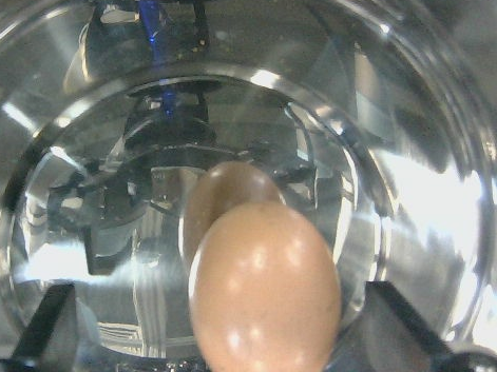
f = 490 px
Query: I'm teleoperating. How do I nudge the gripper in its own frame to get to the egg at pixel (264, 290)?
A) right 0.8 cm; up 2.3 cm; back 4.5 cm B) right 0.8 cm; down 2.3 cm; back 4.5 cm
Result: A)
